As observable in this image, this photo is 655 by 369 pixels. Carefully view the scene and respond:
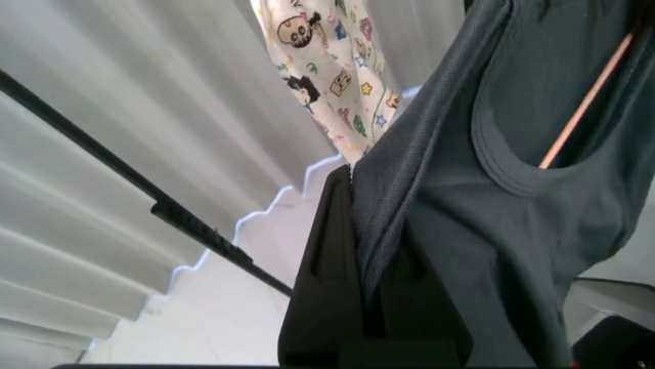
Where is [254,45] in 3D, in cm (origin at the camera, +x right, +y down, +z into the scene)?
(-23.7, -47.6, 108.9)

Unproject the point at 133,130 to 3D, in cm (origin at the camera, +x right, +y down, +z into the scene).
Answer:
(-63.1, -19.3, 107.4)

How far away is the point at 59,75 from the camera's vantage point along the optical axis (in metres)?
0.904

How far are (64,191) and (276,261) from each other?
0.758 metres

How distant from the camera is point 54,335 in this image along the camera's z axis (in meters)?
1.305

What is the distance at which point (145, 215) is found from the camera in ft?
4.093

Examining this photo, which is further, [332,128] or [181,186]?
[181,186]

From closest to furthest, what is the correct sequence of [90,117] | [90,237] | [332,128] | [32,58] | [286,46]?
[286,46] < [332,128] < [32,58] < [90,117] < [90,237]

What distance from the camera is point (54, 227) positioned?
1.099 m

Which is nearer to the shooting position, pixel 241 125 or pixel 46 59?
pixel 46 59

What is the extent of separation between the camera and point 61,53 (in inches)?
34.66

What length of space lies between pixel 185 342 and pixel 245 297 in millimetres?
285

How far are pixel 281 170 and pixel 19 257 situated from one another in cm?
94.3

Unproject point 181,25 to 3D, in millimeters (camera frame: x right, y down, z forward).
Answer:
(-429, -488, 970)

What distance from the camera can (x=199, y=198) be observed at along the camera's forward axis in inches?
52.30

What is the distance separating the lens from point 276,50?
1.265 feet

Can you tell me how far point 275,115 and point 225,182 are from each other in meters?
0.343

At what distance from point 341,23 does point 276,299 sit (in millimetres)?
979

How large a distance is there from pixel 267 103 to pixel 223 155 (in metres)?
0.262

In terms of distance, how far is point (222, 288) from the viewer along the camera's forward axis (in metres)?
1.338

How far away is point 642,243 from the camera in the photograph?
2.684ft

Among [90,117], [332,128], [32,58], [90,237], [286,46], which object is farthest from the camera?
[90,237]

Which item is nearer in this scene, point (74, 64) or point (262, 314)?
point (74, 64)
